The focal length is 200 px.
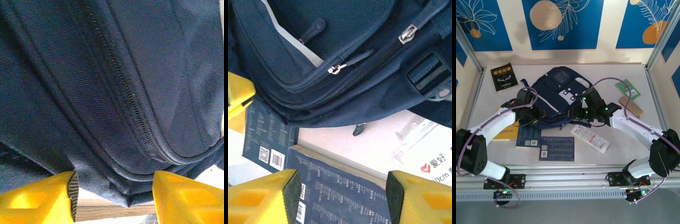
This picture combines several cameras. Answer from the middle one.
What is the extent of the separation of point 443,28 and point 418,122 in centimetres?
9.9

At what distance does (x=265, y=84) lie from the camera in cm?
23.7

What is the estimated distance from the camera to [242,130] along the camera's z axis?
1.233ft

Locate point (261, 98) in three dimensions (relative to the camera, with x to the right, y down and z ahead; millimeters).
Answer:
(-97, -16, 245)

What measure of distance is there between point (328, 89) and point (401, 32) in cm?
8.2

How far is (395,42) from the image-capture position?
0.151 meters

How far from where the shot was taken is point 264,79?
0.237 metres

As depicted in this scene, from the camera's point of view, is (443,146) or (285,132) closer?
(443,146)

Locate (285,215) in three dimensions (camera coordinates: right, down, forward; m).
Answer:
(-0.020, 0.039, 0.075)

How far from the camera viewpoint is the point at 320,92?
0.198 meters

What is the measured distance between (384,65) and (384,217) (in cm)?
16.8

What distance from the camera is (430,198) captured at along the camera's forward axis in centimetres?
7.2

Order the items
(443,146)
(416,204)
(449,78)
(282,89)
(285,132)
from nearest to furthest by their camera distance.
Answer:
1. (416,204)
2. (449,78)
3. (443,146)
4. (282,89)
5. (285,132)

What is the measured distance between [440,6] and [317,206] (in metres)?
0.271

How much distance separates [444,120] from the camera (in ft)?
0.606

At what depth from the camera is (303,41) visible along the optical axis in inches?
7.52

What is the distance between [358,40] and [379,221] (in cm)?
19.6

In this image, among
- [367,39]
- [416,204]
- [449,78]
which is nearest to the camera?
[416,204]

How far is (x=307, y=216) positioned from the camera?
293mm

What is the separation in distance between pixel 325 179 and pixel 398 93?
161mm

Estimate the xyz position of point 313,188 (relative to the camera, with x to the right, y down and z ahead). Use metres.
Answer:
(-0.038, 0.109, 0.282)

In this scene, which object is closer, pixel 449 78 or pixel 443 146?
pixel 449 78

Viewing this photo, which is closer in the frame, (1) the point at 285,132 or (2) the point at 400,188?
(2) the point at 400,188
